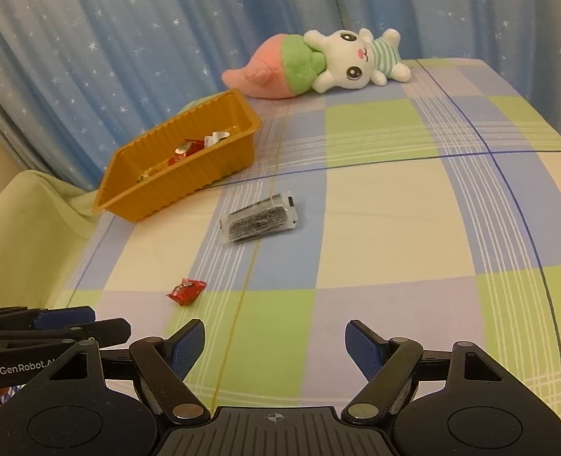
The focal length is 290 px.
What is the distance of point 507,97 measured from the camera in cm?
38.0

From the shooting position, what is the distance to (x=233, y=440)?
0.046 m

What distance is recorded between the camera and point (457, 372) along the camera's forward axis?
0.064 m

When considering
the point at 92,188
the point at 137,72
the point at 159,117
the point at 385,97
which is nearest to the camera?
the point at 385,97

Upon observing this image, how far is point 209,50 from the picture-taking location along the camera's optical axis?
71.9 centimetres

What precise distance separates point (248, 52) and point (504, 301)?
81.3cm

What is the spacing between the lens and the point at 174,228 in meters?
0.396

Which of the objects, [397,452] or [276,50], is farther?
[276,50]

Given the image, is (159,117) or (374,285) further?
(159,117)

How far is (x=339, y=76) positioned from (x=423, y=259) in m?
0.392

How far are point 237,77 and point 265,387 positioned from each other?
599 millimetres

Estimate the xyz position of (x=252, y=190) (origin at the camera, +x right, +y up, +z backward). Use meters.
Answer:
(-0.037, 0.050, -0.397)

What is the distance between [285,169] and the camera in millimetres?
403

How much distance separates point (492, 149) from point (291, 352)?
1.148 feet

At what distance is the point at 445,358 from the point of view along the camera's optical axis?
76 mm

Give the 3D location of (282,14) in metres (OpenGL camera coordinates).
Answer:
(0.008, 0.597, -0.683)

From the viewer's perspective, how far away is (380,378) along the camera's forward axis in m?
0.067

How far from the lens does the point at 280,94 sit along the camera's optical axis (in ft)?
1.783

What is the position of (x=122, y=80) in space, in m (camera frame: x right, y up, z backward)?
(-0.506, 0.494, -0.793)

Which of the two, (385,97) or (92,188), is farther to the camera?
(92,188)

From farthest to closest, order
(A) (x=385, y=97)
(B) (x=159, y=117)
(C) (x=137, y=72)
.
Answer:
(B) (x=159, y=117)
(C) (x=137, y=72)
(A) (x=385, y=97)

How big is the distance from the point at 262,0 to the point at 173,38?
0.268 metres
